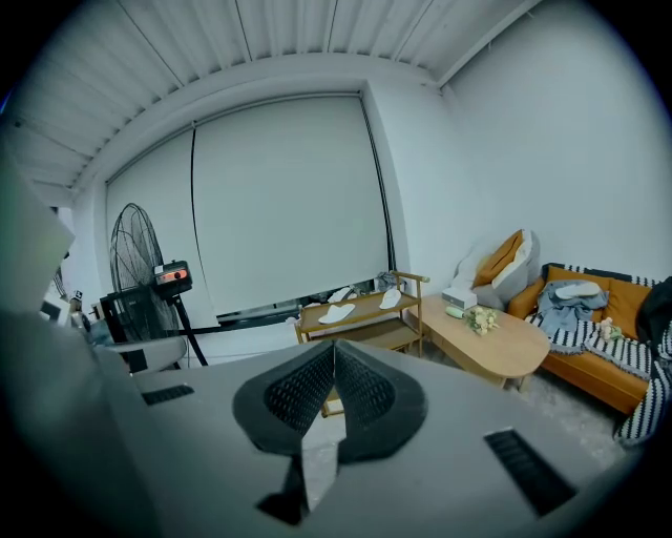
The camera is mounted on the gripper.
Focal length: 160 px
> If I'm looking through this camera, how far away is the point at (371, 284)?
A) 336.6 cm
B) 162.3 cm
B)
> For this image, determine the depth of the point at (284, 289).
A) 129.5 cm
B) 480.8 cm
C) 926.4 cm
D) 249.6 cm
A)
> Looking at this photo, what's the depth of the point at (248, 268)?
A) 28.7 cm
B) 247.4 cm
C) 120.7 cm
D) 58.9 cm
C)
